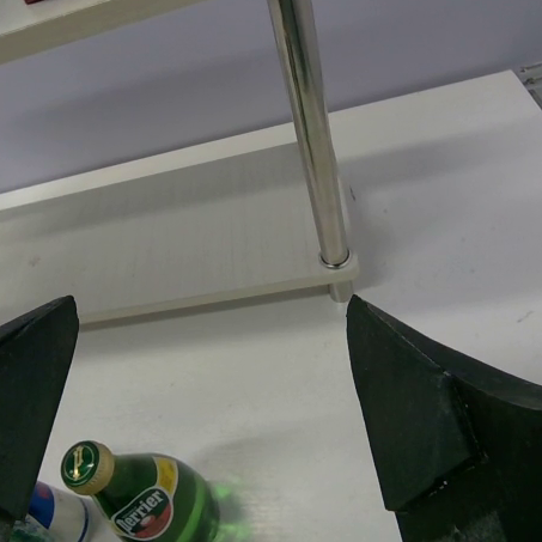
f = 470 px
Operator: Where is the green bottle left-right relative to the gripper fingers, and how far? A rough figure will do. Tell me briefly.
Robot: Looks like 4 cm to the left.
Operator: Estimate the distance between the camera and the green bottle. A rough figure will do. Answer in a sentence.
Robot: That's 30 cm.
